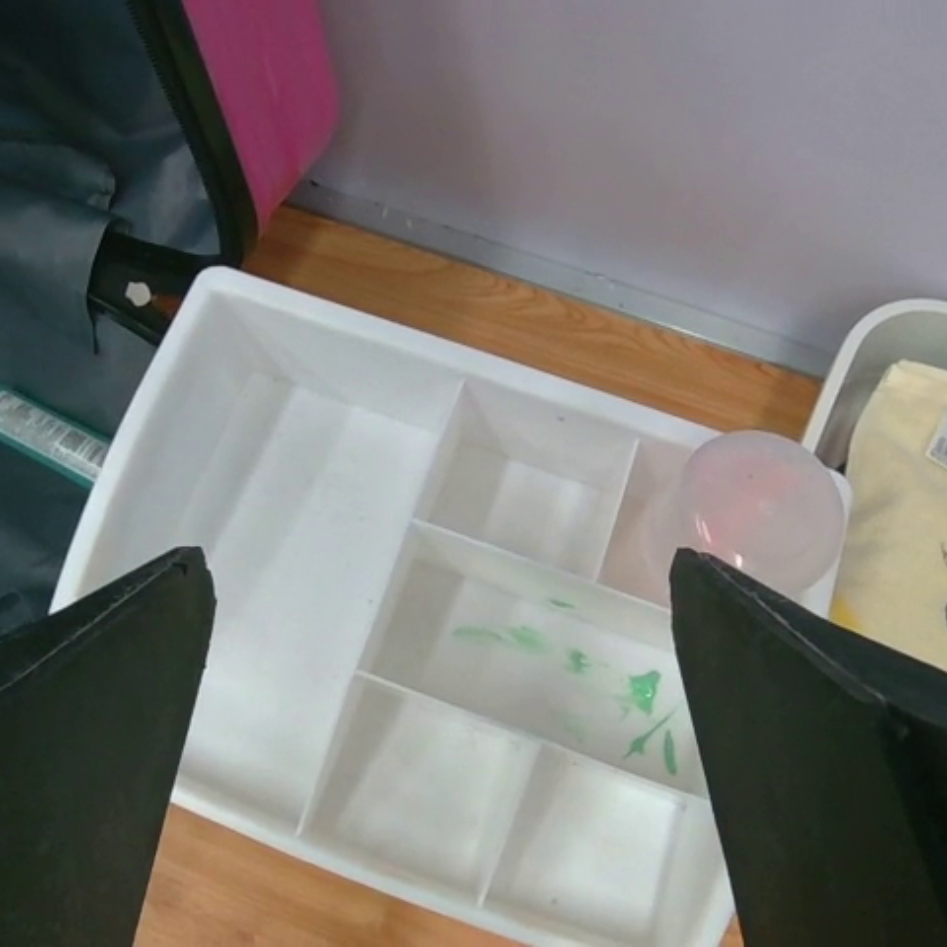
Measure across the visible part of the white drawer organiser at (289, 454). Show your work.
True span ~ 17.4 cm
Edges: (351, 879), (522, 366)
Span in the image = sqrt((522 - 351)**2 + (879 - 366)**2) = 541 px
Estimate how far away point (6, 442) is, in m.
0.536
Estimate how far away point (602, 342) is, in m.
0.584
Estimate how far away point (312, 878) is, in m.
0.472
